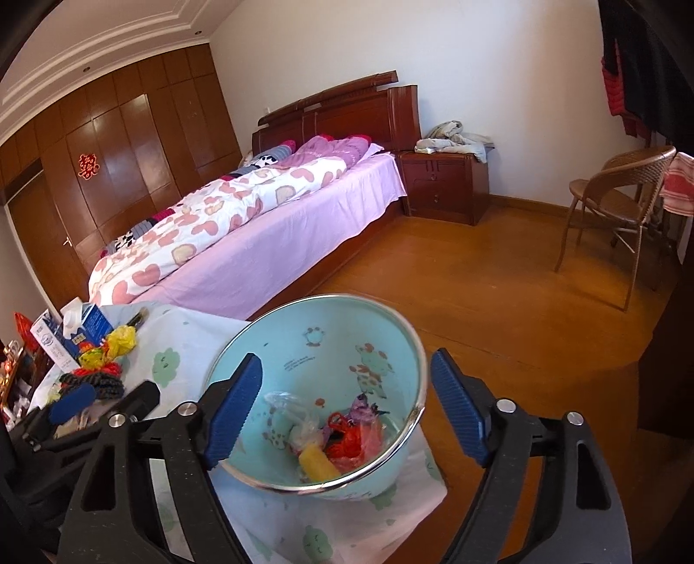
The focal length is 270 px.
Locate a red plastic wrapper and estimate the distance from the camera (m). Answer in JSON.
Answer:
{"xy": [347, 443], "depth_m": 0.324}

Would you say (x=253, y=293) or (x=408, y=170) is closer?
(x=253, y=293)

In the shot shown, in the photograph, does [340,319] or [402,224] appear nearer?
[340,319]

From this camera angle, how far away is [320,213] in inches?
51.21

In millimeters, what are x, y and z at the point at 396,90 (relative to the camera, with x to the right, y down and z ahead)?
(373, -1357, 1493)

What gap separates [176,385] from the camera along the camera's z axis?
0.23 metres

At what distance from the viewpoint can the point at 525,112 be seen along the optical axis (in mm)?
1164

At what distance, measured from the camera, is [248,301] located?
1.10m

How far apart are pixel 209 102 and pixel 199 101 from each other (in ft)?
0.50

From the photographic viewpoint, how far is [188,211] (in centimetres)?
132.1

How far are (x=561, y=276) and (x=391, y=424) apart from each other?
1.21m

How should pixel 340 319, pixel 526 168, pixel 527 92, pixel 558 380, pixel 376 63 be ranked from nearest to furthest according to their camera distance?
pixel 340 319 < pixel 558 380 < pixel 527 92 < pixel 526 168 < pixel 376 63

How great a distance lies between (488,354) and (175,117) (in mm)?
3981

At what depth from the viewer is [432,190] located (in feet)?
5.33

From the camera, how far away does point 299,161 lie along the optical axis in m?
1.63

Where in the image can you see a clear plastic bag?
(289, 406)

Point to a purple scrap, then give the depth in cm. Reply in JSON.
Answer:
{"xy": [365, 408], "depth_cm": 35.8}

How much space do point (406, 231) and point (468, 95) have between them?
1.10m

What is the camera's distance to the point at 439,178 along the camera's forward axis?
1.53 meters

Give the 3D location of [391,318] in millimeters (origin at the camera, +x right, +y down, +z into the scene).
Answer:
(48, 33, 260)
